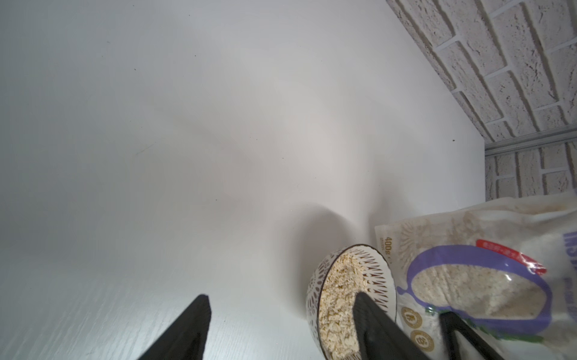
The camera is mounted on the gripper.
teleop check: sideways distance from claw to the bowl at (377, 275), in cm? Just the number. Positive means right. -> +10.4
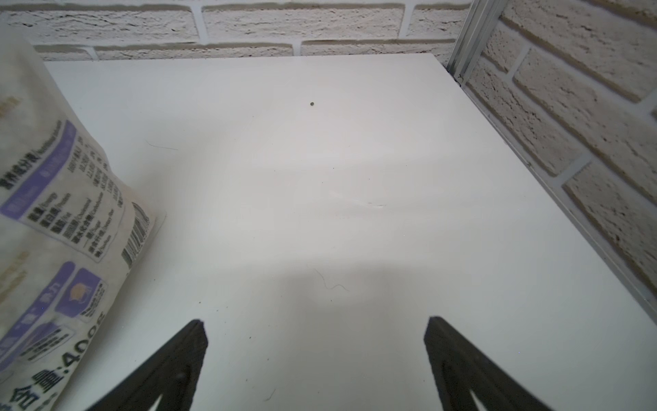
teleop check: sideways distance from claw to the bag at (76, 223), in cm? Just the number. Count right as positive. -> -12.3
